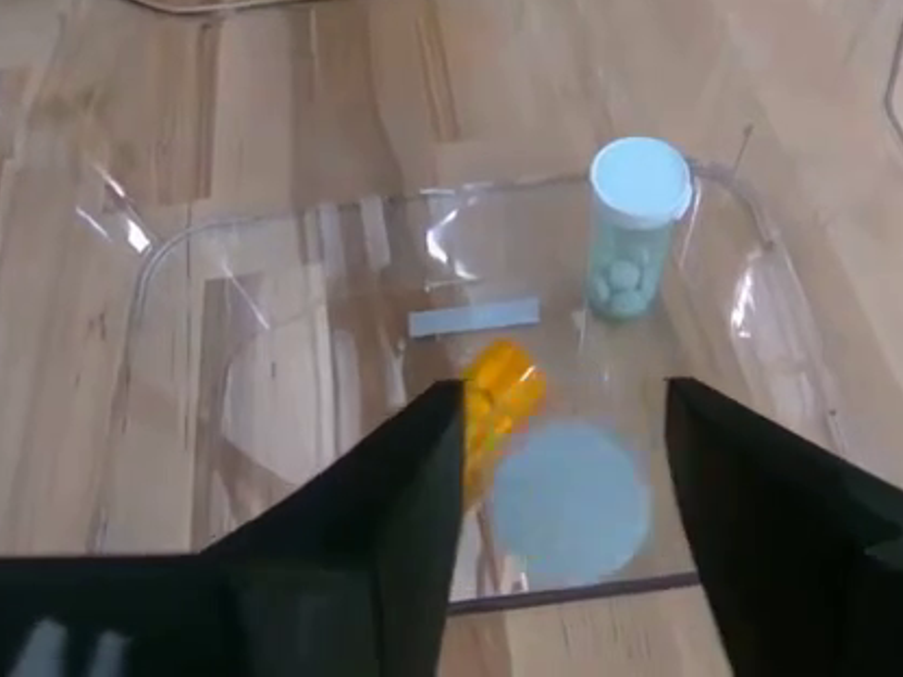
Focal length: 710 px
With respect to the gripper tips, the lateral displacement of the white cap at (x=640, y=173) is 2.3 centimeters to the right.
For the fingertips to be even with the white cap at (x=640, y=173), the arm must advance 8.1 centimeters.
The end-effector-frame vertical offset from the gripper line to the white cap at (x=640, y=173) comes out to 2.0 centimeters up.
